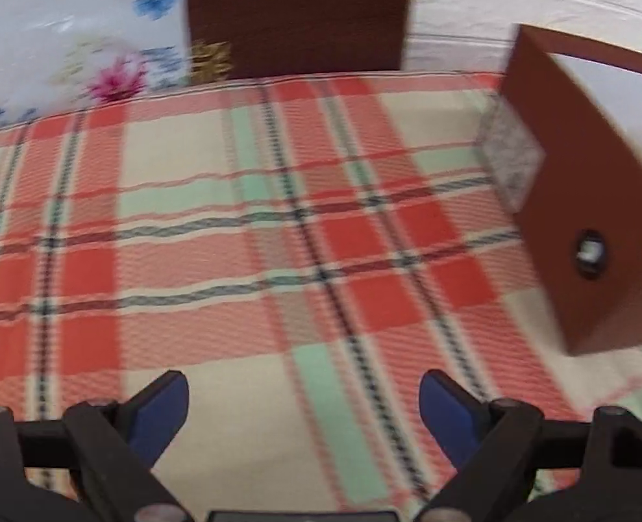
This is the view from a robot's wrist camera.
Looking at the spot at (181,165) and the brown box located at (607,248), what sits nearer the lens is the brown box located at (607,248).
Looking at the spot at (507,482) and the small patterned box located at (510,163), what sits nearer the lens is the spot at (507,482).
Looking at the spot at (258,323) and the spot at (531,23), what sits nearer the lens is the spot at (258,323).
